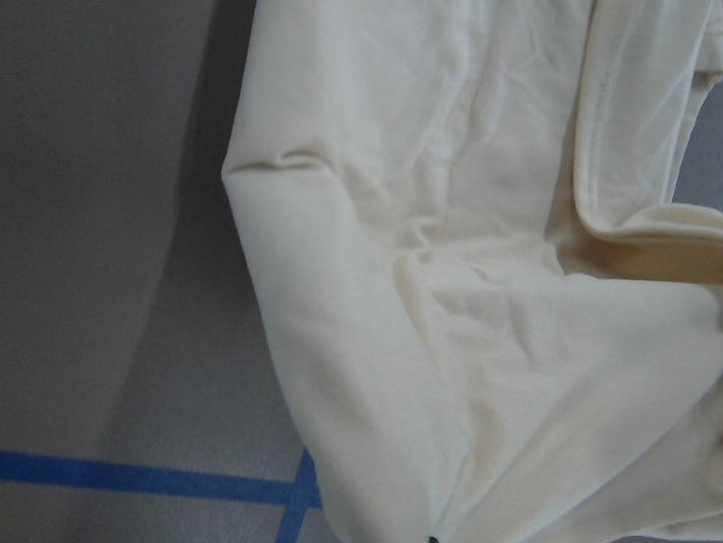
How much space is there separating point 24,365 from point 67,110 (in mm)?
85

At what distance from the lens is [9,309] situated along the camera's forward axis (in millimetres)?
184

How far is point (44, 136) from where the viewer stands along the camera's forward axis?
0.182m

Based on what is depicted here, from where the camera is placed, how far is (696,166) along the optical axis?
31.3 cm

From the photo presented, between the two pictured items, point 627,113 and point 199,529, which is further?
point 627,113

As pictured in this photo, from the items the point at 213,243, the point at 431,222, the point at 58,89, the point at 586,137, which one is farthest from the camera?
the point at 586,137

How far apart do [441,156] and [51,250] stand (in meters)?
0.148

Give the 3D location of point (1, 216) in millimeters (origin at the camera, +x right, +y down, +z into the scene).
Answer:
(-115, -18, 180)

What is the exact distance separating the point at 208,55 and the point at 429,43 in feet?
0.277

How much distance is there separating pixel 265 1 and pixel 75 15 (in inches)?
2.39

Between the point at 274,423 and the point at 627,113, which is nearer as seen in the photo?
the point at 274,423

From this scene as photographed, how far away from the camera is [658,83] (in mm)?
271

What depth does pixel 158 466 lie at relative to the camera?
21.1 cm

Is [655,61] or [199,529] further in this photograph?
[655,61]

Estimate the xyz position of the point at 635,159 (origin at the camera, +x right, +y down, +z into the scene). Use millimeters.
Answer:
(133, -54, 272)

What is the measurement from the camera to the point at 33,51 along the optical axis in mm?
177

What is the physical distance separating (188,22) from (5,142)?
0.071 meters

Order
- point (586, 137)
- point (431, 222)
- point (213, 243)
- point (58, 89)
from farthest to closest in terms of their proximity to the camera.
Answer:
point (586, 137)
point (431, 222)
point (213, 243)
point (58, 89)

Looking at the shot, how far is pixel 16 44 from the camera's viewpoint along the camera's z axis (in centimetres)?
17.5

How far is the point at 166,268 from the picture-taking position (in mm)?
202

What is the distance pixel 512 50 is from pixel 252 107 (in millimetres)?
120

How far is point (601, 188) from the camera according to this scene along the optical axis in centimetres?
26.7

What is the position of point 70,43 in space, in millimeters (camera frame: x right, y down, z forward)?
(-93, -73, 181)
